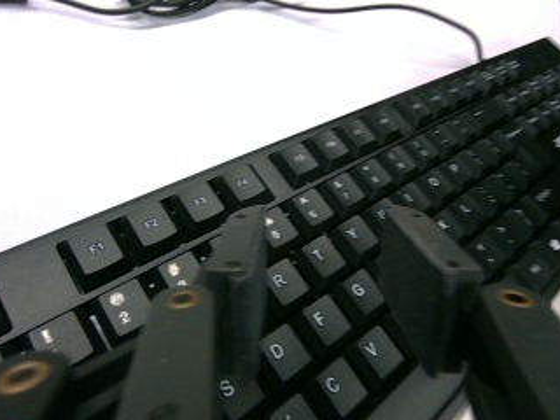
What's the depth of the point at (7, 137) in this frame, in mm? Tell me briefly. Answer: It's roughly 156 millimeters from the lens.
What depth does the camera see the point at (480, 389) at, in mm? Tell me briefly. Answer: It's roughly 64 millimeters from the lens.
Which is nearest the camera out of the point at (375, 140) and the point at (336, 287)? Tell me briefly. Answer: Looks like the point at (336, 287).
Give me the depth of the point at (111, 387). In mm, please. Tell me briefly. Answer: About 64 millimeters from the camera.
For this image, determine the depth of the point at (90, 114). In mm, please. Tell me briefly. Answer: The depth is 172 millimeters.
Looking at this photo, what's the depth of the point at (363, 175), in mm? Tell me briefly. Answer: Approximately 165 millimeters.
